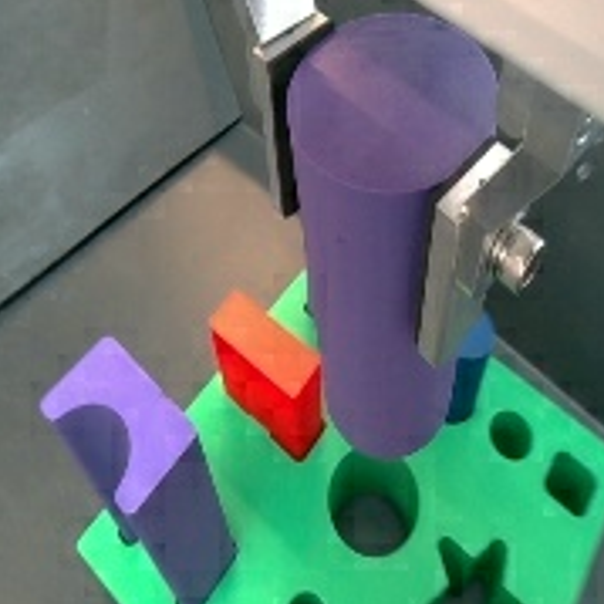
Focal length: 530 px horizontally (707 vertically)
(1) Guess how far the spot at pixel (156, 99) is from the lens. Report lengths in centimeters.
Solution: 51
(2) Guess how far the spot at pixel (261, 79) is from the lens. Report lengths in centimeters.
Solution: 14
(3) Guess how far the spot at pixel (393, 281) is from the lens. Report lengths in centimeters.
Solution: 13
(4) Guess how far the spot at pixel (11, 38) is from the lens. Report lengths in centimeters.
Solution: 46
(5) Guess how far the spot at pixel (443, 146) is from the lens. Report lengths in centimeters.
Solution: 12
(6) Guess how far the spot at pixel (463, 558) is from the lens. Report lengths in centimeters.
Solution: 28
